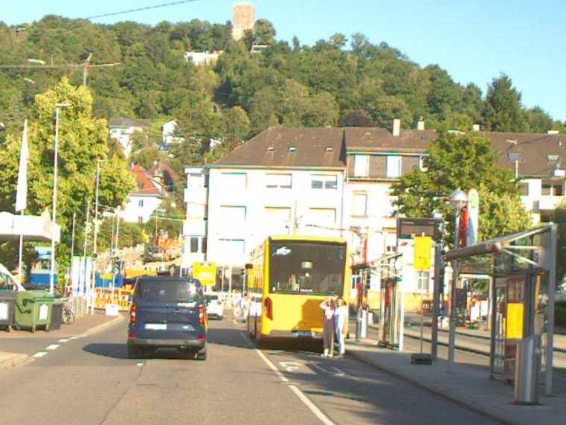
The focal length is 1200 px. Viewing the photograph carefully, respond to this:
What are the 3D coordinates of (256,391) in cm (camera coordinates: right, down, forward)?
(-46, 295, 2075)

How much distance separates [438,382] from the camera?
905 inches

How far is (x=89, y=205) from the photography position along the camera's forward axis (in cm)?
7786

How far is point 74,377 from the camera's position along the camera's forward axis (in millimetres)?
23140

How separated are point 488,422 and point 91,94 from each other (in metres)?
65.1

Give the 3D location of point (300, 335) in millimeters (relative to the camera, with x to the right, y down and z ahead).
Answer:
(513, 3385, 34729)

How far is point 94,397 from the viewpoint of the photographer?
1887cm

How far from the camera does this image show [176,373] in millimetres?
25020

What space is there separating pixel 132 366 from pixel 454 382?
7.61 metres

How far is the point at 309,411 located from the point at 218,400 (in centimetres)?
213

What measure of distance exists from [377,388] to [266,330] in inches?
510

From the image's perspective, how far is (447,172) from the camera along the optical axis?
2956 inches

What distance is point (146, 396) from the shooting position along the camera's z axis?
19.1 m

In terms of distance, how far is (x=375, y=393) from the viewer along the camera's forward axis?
2139 cm

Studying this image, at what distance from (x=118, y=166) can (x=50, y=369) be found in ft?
174

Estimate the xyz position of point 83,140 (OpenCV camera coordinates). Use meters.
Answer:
(-13.02, -4.46, 78.16)

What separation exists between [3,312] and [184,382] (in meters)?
22.2

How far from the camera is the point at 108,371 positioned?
25.4 metres
